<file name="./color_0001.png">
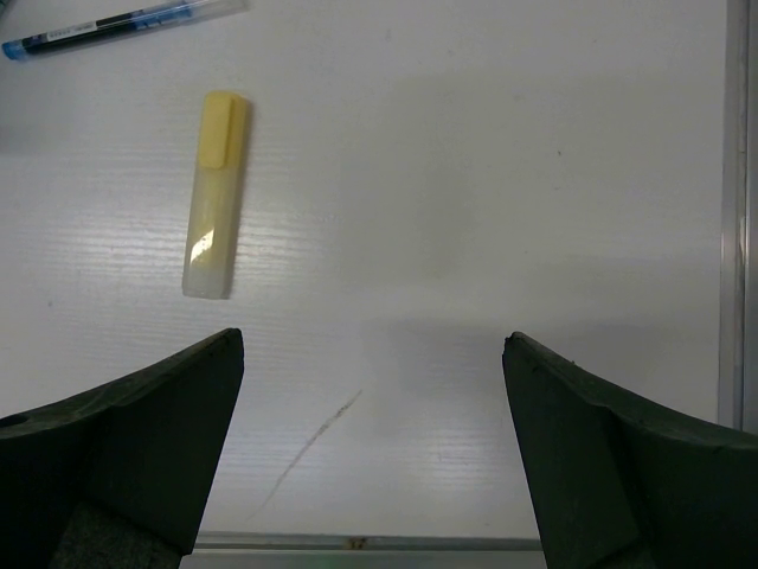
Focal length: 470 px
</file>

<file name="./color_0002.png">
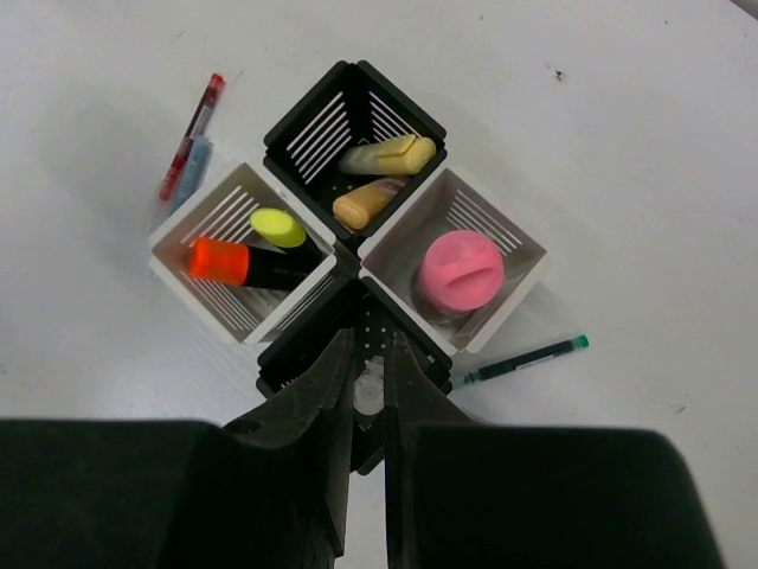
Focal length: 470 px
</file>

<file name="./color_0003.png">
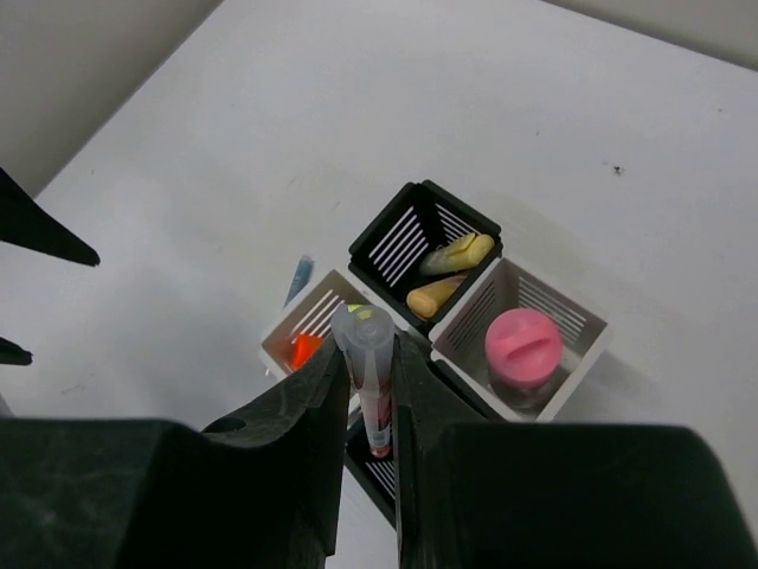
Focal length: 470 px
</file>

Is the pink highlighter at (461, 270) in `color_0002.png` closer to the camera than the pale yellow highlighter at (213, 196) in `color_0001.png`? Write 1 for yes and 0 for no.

1

